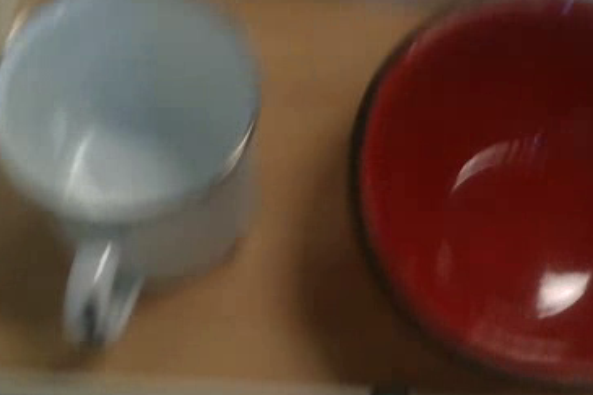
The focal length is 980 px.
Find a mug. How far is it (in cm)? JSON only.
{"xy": [127, 132], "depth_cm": 35.4}
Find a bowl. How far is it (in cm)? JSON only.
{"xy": [558, 181], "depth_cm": 41.4}
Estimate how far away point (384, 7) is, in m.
0.446
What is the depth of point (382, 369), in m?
0.383
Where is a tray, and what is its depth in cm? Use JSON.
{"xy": [306, 319], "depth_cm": 38.6}
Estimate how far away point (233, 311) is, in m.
0.383
